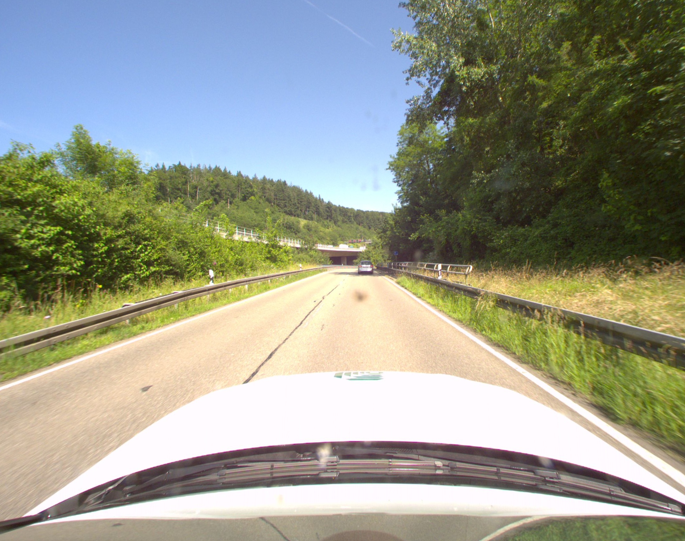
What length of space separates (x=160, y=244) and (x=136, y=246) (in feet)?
4.39

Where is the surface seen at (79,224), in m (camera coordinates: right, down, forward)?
(-7.83, -1.36, 9.35)

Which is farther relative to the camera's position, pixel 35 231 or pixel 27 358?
pixel 35 231

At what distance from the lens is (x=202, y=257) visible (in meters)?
15.4

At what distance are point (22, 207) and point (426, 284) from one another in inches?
504

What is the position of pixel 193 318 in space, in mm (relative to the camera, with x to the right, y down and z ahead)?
(-4163, 1296, 8738)

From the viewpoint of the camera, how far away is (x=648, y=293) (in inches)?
222

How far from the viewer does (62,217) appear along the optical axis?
26.3 ft

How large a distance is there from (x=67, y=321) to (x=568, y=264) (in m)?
16.0

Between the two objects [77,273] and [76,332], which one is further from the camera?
[77,273]

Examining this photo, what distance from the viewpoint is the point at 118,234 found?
9840 mm

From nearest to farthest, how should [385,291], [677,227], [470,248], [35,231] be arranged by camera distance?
[35,231] → [677,227] → [385,291] → [470,248]

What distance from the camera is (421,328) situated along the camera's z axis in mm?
6697

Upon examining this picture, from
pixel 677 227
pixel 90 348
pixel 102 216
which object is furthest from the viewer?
pixel 102 216

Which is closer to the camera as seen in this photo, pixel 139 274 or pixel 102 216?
pixel 102 216

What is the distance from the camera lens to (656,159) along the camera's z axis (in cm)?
709

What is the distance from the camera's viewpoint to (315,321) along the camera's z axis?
7744 mm

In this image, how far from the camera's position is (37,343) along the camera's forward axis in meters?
5.17

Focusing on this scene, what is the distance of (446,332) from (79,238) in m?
10.0

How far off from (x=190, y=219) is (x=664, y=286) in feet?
56.9

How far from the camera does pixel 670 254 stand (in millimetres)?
8479

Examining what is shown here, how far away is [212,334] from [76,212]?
5028 millimetres

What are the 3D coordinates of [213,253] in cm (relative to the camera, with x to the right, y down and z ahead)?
(-726, -99, 1743)
